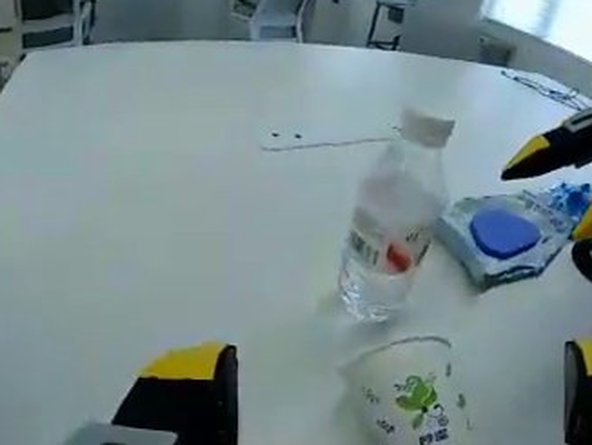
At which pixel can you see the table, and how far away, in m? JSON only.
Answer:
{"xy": [100, 220], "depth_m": 0.354}

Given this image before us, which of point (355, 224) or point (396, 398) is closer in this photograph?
point (396, 398)

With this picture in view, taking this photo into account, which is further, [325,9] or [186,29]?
[325,9]

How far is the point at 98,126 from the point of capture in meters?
0.498

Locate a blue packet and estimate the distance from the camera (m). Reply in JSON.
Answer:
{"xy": [509, 238], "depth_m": 0.396}

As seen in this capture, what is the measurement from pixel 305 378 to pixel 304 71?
28.62 inches

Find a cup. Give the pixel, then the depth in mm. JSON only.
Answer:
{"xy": [413, 405], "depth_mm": 188}

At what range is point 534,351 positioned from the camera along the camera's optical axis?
0.282 m

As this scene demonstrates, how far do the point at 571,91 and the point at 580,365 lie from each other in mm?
2049

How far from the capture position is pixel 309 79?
791 millimetres

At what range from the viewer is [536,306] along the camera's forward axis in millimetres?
326

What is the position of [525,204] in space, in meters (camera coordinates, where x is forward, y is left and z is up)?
(0.459, -0.314, 0.020)

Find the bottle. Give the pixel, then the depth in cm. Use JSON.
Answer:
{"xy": [391, 215], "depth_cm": 23.9}

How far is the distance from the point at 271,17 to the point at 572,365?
8.705 feet

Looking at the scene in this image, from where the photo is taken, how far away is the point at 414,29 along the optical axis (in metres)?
2.729

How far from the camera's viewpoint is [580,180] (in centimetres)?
59.2

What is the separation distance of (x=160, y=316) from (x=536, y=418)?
301 millimetres

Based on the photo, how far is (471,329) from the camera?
11.91 inches

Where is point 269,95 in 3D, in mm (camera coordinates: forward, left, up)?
(674, 55, 228)

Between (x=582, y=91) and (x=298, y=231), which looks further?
(x=582, y=91)

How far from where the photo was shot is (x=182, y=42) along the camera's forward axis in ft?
2.938
